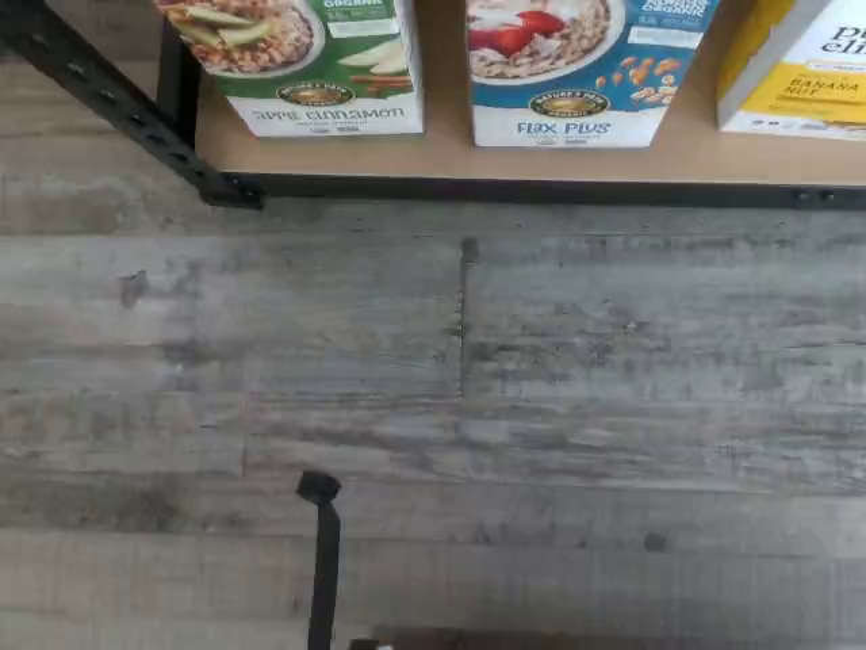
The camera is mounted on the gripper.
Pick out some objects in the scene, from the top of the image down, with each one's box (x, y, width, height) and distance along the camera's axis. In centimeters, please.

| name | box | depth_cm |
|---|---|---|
| blue cereal box | [467, 0, 253, 148] | 48.4 |
| yellow cereal box | [719, 0, 147, 141] | 47.7 |
| green cereal box | [156, 0, 266, 137] | 49.3 |

